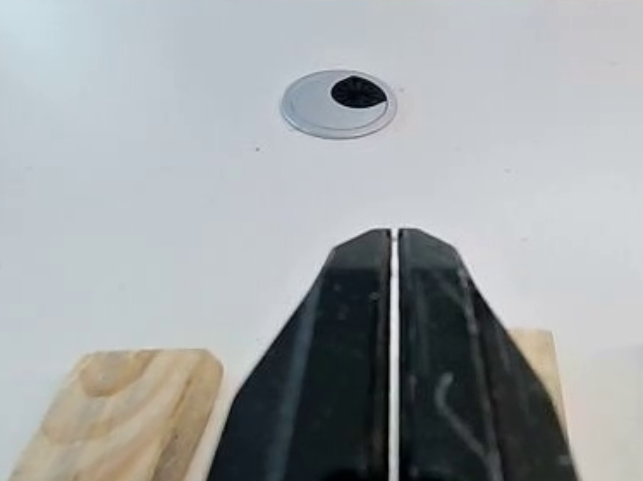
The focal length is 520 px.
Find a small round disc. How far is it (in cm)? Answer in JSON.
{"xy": [334, 102], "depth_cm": 27.6}
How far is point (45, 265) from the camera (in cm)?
19.5
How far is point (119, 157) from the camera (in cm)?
23.8
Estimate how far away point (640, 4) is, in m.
0.375
